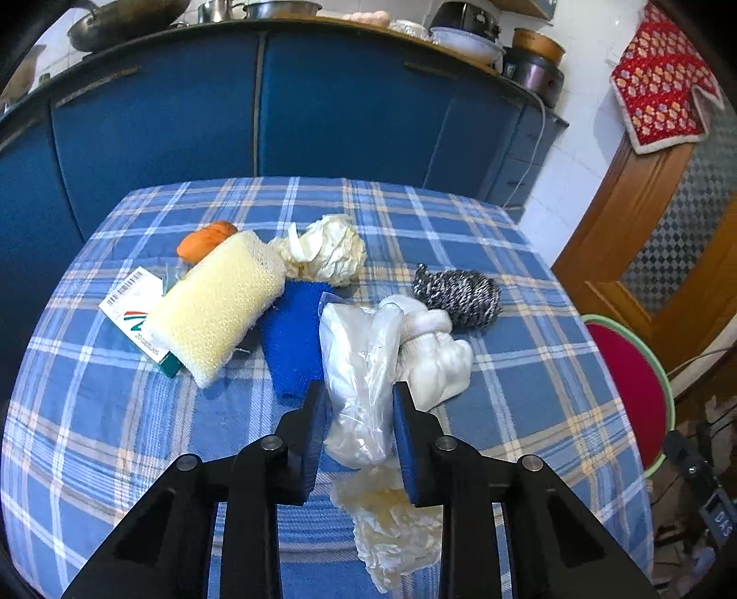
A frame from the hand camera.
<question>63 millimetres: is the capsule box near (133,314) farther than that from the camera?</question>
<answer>yes</answer>
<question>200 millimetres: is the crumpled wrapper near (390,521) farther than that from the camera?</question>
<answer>no</answer>
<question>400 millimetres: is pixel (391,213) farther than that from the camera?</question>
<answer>no</answer>
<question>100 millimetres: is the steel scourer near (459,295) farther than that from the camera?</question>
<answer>yes</answer>
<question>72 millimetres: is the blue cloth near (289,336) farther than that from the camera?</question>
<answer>yes</answer>
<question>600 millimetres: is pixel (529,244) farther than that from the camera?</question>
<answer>no</answer>
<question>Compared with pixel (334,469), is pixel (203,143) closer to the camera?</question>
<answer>no</answer>
